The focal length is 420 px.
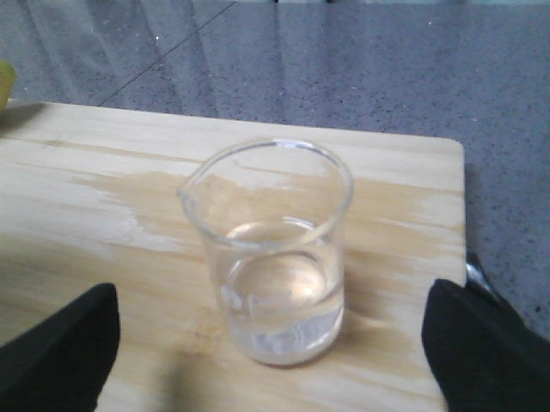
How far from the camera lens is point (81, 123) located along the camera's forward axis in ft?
0.95

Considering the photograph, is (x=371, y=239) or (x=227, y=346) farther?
(x=371, y=239)

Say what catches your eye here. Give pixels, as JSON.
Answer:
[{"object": "glass beaker", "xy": [275, 257]}]

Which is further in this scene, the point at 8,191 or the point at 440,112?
the point at 440,112

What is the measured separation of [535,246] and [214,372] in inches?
6.07

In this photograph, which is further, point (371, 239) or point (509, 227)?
point (509, 227)

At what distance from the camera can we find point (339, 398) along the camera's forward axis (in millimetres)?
131

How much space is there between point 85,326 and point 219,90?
11.23 inches

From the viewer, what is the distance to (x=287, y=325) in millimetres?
134

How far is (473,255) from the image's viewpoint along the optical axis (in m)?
0.18

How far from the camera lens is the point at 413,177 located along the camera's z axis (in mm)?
214

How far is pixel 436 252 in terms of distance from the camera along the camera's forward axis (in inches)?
6.84

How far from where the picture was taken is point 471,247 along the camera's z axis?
0.650 feet

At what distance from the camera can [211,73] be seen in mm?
384

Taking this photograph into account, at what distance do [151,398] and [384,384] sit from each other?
0.245 feet

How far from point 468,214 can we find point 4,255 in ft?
0.74

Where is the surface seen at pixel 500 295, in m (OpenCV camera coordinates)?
(0.085, 0.038, 0.163)

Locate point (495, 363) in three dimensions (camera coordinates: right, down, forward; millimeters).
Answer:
(45, 34, 87)
